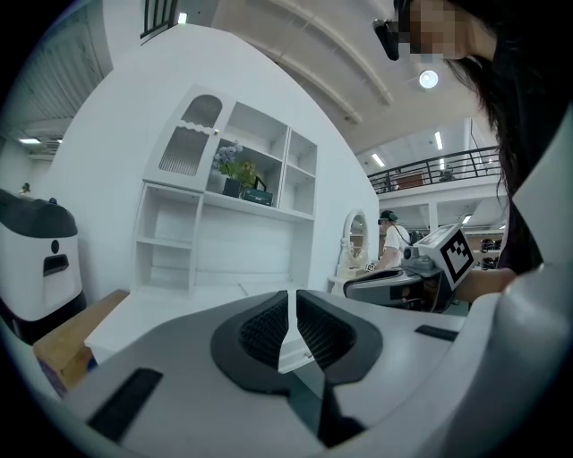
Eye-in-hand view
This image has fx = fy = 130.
Let me know the depth of the dark teal box at (x=258, y=198). Roughly is fine.
about 72 centimeters

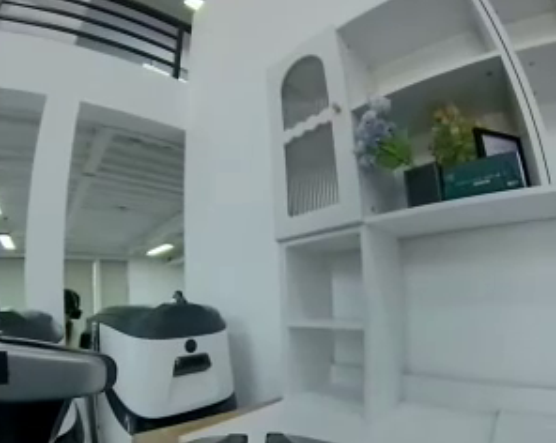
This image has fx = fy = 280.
Let me know the depth of the box at (x=478, y=168). Roughly is fine.
about 53 centimeters

